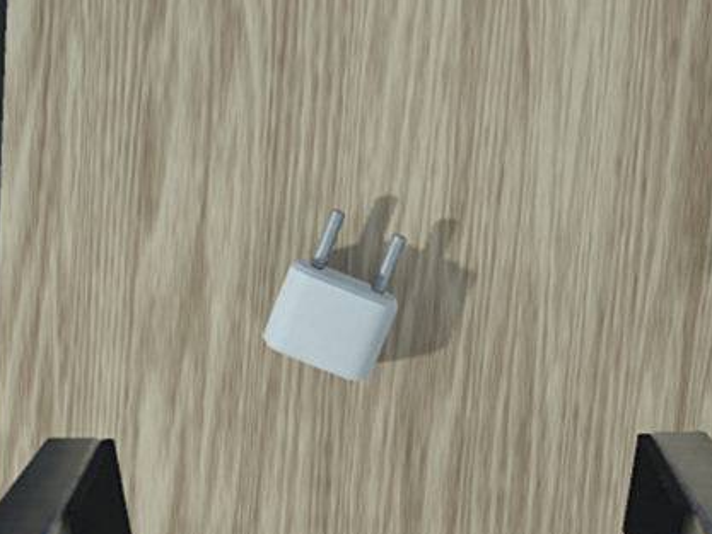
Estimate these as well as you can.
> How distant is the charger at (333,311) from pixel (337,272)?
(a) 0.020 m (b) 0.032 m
(a) 0.020 m
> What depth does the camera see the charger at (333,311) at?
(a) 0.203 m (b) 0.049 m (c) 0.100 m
(a) 0.203 m
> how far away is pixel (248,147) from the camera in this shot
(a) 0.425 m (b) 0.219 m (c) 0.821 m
(b) 0.219 m
